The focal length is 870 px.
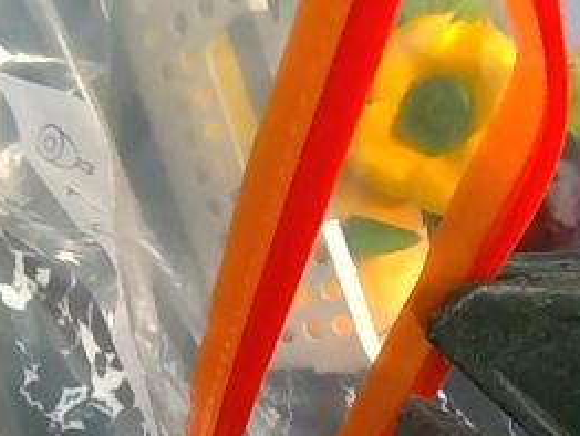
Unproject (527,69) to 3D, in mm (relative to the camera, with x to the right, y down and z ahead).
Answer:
(32, -20, 124)

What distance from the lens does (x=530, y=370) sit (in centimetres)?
14.1

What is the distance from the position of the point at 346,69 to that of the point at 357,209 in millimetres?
235

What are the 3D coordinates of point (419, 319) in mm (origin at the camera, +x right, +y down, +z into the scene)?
(22, 17, 149)

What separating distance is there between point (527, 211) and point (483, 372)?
0.026 meters

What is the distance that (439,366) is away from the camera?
151mm

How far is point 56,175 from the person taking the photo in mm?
328

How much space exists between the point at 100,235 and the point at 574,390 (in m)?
0.234

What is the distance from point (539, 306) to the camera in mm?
138

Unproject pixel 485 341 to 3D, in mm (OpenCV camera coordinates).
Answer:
(31, 20, 140)

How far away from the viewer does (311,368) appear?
0.354 metres

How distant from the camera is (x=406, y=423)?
142mm

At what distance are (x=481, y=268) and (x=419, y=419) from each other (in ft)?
0.086

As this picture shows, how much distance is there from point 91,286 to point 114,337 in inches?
0.87

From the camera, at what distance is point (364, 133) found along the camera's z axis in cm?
33.2

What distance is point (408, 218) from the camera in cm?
34.0

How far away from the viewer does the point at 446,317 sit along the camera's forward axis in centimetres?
14.0
